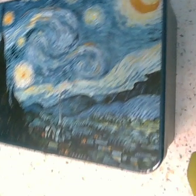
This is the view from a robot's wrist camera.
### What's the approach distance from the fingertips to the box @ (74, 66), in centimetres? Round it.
~9 cm

